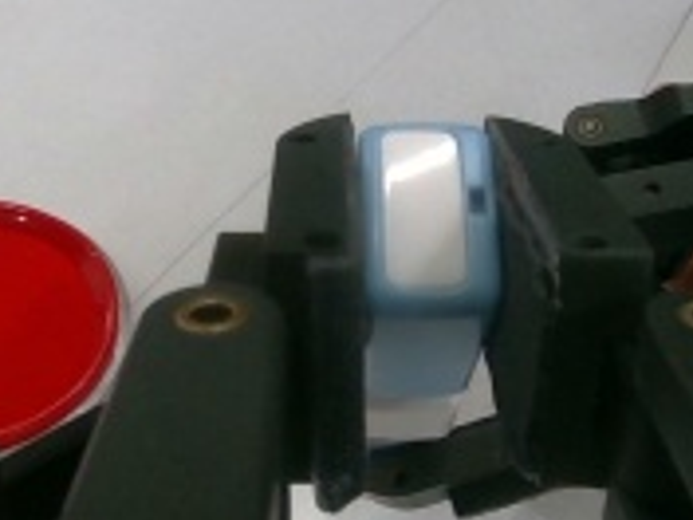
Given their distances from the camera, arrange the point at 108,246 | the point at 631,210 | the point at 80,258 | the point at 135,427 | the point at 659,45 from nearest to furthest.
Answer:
the point at 135,427 → the point at 631,210 → the point at 80,258 → the point at 108,246 → the point at 659,45

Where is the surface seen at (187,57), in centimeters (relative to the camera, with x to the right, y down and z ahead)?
(-5.9, -7.5, 31.6)

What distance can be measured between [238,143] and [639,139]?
0.529ft

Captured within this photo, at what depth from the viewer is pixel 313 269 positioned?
0.083m

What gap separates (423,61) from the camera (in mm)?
342

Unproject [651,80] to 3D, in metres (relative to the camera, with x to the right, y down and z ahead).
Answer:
(0.131, -0.077, 0.363)

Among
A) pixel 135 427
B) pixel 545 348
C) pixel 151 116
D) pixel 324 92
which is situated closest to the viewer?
pixel 135 427

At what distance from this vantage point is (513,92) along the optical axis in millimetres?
340

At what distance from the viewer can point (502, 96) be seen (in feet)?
1.101

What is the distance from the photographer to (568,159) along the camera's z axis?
0.102m

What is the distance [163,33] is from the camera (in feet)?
1.059

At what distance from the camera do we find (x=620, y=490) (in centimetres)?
8.6

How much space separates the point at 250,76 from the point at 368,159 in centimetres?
22.1

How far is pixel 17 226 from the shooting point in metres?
0.229

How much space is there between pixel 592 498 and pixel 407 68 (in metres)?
0.182

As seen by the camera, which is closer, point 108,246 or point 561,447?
point 561,447

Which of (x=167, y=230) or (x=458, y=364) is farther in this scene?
(x=167, y=230)

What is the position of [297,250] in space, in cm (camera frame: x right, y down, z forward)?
(-0.5, -0.1, 8.5)

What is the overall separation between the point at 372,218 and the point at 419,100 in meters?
0.231

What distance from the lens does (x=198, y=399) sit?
6.7 cm

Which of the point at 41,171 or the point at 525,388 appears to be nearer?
the point at 525,388

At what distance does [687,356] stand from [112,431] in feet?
0.157

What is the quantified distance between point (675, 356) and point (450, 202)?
0.037m
